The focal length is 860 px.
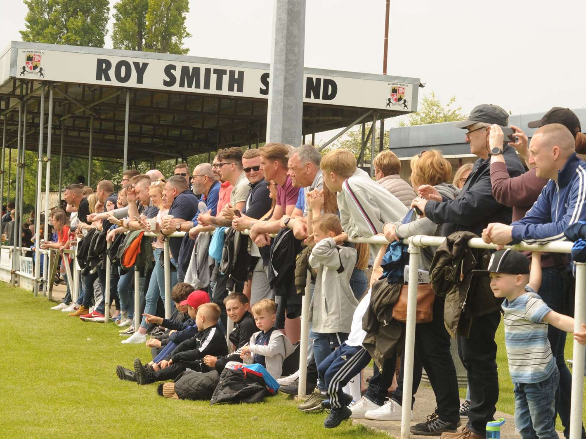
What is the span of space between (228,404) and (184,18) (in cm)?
4245

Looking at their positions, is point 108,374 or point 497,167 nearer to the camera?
point 497,167

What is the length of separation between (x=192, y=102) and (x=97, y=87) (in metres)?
3.33

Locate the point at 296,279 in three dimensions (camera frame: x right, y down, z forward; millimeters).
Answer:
(24, 461, 6582)

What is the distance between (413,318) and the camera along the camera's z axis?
5.24m

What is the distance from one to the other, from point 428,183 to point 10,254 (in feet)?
51.8

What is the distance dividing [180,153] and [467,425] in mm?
24947

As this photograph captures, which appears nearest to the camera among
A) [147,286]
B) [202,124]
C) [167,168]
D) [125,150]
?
[147,286]

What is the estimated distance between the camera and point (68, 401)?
22.1ft

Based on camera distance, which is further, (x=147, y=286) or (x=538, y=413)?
(x=147, y=286)

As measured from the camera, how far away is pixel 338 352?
585 centimetres

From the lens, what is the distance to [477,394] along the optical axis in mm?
4894

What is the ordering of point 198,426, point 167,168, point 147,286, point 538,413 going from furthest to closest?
point 167,168 → point 147,286 → point 198,426 → point 538,413

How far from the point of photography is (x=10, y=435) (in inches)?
220

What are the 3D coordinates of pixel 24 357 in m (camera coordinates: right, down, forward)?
(-2.81, 1.44, 9.00)

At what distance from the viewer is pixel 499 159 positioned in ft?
16.5

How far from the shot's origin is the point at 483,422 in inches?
193

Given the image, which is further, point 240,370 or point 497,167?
point 240,370

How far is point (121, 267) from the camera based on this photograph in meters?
11.6

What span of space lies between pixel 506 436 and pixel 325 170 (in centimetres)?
222

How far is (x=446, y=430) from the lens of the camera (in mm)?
5272

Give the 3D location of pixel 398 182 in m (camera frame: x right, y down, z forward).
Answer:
(0.81, -0.28, 6.59)

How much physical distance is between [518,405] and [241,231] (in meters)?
3.81
